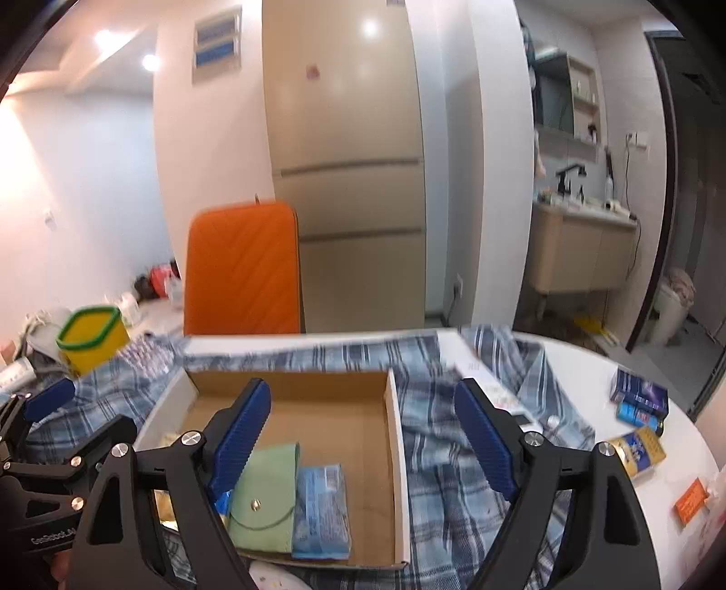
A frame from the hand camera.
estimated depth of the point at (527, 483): 50 mm
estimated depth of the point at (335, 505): 158 mm
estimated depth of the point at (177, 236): 1415 mm
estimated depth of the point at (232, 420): 79 mm
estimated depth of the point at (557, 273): 1074 mm
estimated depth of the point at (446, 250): 1520 mm
